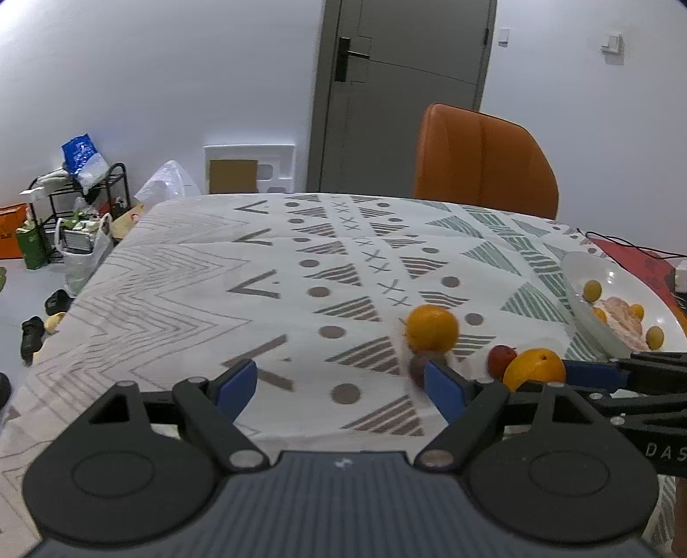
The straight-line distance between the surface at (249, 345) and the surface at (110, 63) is seventy-one inches.
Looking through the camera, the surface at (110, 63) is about forty-one inches away.
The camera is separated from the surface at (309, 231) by fourteen inches.
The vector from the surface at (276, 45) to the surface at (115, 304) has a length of fifty-nine inches.
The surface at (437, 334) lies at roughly eight inches from the camera.
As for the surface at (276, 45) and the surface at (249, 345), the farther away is the surface at (276, 45).
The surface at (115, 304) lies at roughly nine inches from the camera.
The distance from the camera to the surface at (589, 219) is thirty-six inches.
